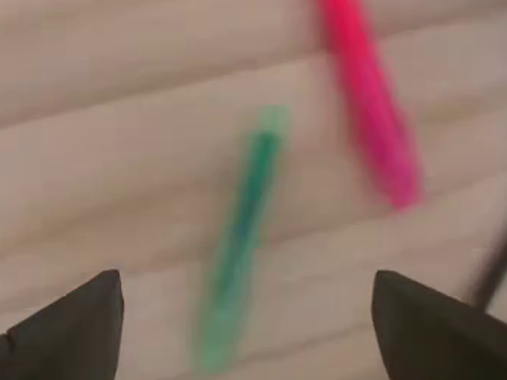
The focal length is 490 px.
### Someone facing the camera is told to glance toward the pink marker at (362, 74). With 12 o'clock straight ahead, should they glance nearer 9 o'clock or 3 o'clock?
9 o'clock

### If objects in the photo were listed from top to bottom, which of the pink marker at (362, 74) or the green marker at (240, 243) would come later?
The green marker

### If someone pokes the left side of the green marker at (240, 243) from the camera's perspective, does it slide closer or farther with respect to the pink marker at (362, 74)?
Closer

